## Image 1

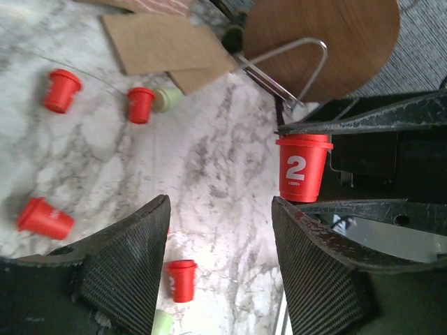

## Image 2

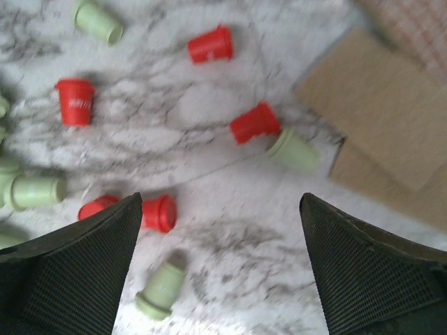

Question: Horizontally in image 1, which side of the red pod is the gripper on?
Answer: left

